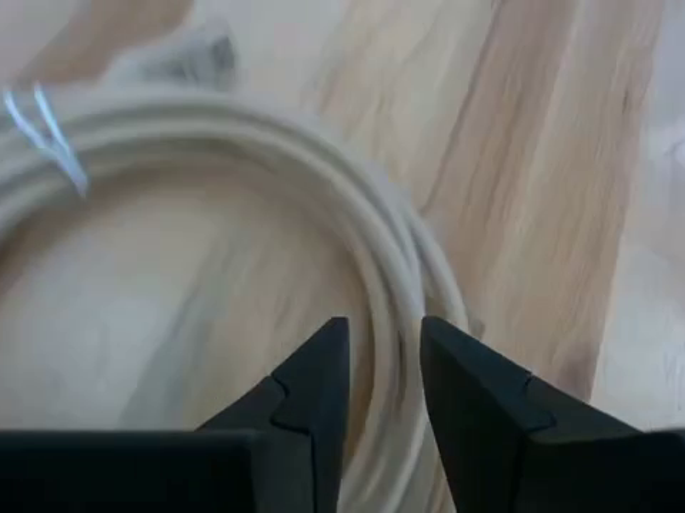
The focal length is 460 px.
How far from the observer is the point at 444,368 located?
87 mm

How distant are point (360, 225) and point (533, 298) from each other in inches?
2.64

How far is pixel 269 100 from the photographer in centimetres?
15.0

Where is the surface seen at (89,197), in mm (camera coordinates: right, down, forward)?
(-69, -16, 126)

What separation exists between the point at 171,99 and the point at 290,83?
4.1 cm

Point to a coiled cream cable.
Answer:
(171, 257)

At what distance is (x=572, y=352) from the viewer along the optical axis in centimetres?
15.6

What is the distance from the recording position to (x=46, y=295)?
117 mm

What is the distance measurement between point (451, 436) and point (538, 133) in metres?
0.136

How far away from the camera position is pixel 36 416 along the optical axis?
0.360ft

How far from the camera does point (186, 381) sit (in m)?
0.121

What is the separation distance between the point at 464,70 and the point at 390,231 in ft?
0.265

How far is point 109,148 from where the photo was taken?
4.99 inches

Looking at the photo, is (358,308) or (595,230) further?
(595,230)

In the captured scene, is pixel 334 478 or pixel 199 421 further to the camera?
pixel 199 421

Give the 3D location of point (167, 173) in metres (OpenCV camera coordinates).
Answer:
(-0.051, -0.024, 0.134)

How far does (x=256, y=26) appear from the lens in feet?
0.511
